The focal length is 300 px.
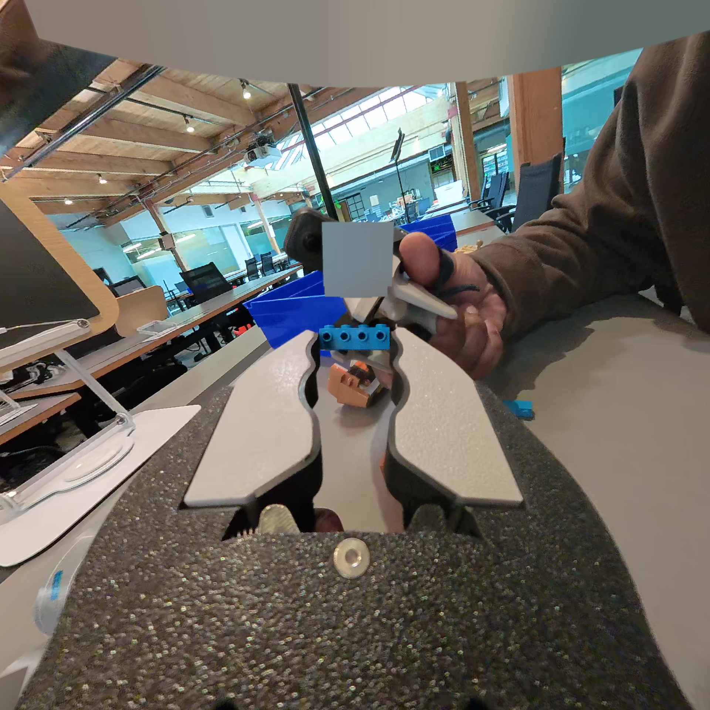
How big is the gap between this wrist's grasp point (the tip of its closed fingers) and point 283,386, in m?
0.059

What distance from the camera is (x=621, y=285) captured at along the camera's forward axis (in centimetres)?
34.2

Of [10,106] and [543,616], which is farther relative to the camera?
[10,106]

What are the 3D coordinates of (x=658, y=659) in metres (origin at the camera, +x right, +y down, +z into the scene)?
(0.043, 0.043, 0.043)

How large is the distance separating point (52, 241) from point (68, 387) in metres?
1.255

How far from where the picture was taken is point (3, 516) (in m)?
0.326

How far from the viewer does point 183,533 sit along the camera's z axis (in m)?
0.057

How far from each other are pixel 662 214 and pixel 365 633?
0.348m

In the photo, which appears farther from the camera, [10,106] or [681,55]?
[10,106]

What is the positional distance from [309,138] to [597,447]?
5.595ft

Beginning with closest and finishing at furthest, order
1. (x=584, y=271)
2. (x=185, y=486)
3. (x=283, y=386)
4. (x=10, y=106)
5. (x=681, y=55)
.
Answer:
(x=185, y=486)
(x=283, y=386)
(x=681, y=55)
(x=584, y=271)
(x=10, y=106)

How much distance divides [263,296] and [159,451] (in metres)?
0.533

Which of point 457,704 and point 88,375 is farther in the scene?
point 88,375

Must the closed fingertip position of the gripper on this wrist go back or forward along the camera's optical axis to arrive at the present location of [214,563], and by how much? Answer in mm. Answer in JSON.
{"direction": "back", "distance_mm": 95}

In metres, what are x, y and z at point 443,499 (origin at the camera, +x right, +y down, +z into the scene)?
(0.019, 0.031, 0.064)

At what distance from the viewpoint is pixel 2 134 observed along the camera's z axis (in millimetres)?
2510

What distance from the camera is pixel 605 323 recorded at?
32.0cm

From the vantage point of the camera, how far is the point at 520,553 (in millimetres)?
54

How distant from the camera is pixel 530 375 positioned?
0.280m

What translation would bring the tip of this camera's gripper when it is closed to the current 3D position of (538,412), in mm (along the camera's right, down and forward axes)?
(145, 55, 90)

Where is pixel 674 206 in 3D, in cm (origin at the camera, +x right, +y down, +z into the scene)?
(24.6, -11.4, 23.0)

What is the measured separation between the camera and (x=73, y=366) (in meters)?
0.416

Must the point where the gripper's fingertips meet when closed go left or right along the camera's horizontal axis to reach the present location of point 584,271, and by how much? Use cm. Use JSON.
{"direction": "right", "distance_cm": 24.9}

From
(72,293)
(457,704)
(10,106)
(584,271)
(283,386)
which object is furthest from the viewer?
(10,106)

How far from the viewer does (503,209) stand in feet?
7.523

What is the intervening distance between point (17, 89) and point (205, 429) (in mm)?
3815

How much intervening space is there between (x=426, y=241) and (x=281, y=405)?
0.496ft
